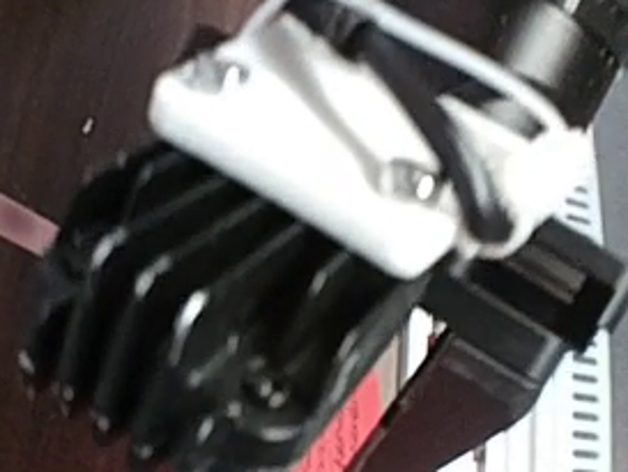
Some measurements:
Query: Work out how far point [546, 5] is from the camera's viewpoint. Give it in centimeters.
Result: 14.2
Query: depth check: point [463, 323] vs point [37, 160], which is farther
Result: point [37, 160]
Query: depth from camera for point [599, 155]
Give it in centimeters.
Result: 48.8
